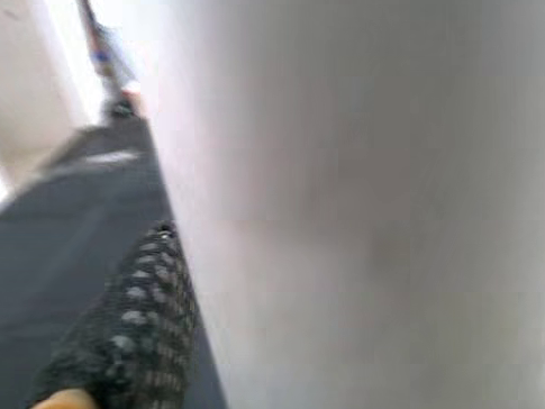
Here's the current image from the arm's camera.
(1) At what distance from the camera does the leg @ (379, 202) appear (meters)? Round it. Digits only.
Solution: 0.06
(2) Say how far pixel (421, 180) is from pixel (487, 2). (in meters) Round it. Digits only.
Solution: 0.02
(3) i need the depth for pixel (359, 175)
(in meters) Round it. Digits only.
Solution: 0.05
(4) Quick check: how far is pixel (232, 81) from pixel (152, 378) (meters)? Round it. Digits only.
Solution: 0.04
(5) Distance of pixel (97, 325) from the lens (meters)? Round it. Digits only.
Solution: 0.06
